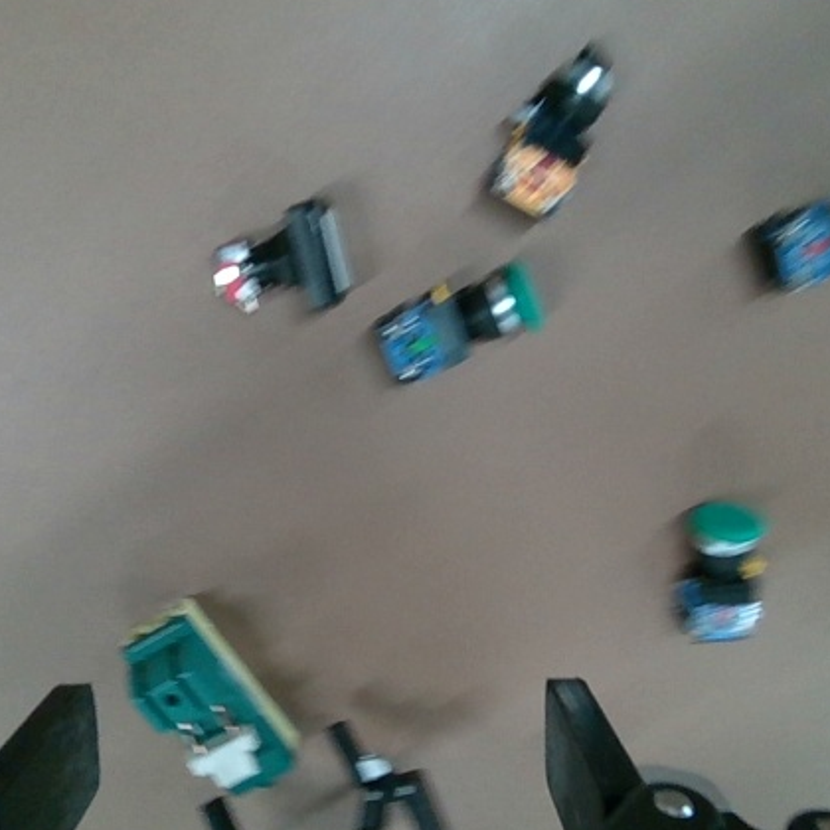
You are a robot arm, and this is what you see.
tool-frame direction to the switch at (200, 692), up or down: Down.
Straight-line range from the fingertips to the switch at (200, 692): 28.3 cm.
